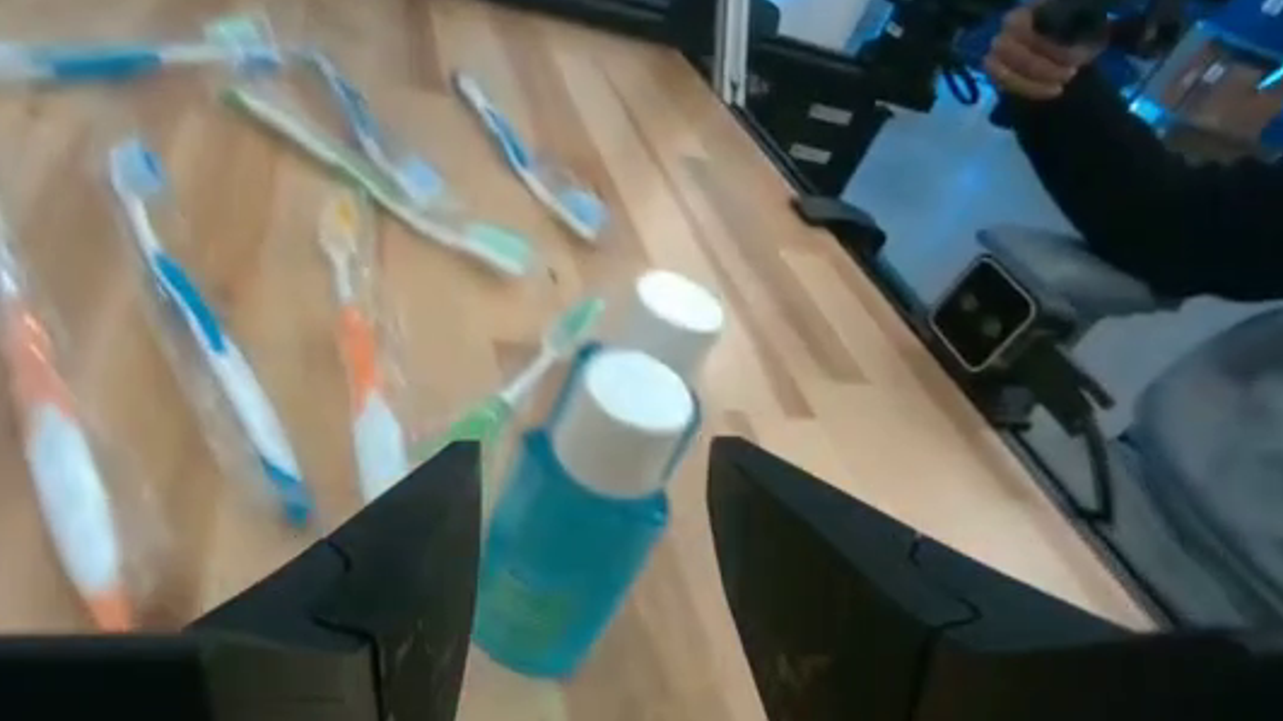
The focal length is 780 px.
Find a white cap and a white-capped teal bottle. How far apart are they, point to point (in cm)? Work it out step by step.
White cap: pixel (628, 415), depth ≈ 14.5 cm
White-capped teal bottle: pixel (580, 519), depth ≈ 16.0 cm
Difference across the image ≈ 2.4 cm
Depth difference = 16.0 - 14.5 = 1.5 cm
Total distance = √(difference across the image² + depth difference²) = √(2.4² + 1.5²) = 2.8 cm
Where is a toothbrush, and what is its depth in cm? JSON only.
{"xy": [133, 162], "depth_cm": 30.1}
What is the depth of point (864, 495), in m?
0.287
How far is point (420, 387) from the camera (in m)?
0.266
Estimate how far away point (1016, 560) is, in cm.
28.2
